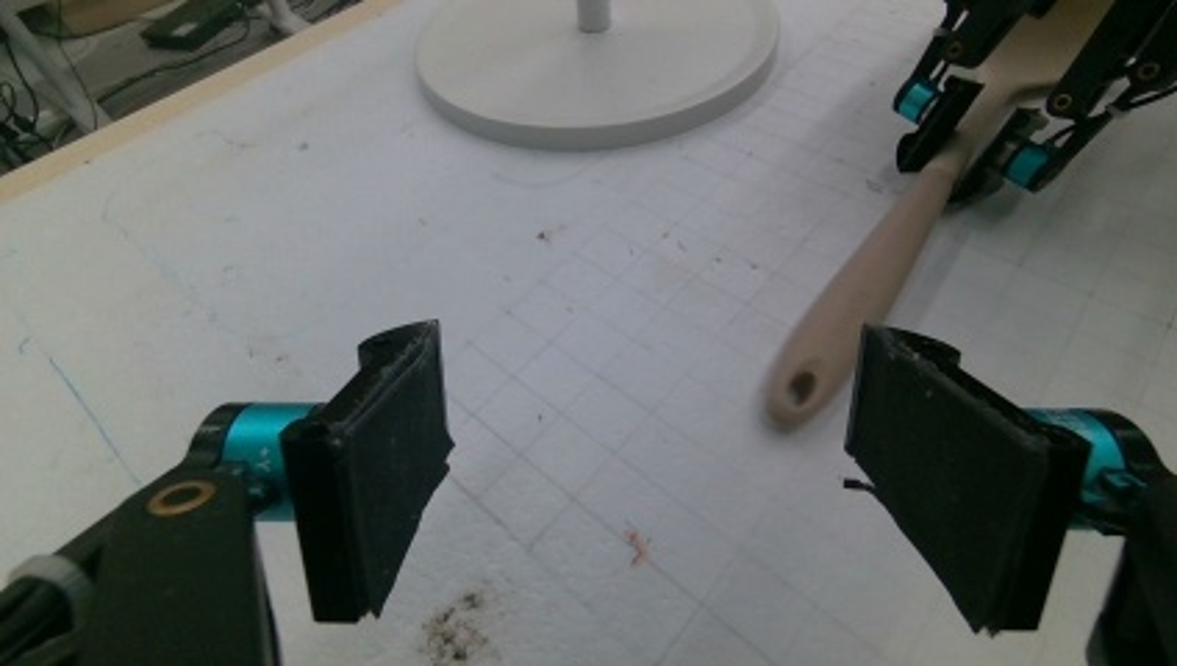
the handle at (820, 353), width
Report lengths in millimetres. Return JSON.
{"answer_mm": 21}
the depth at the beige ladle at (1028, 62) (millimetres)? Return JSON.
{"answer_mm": 254}
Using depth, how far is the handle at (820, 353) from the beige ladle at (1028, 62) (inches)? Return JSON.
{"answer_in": 6.8}
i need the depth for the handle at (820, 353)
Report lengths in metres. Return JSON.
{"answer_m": 0.202}
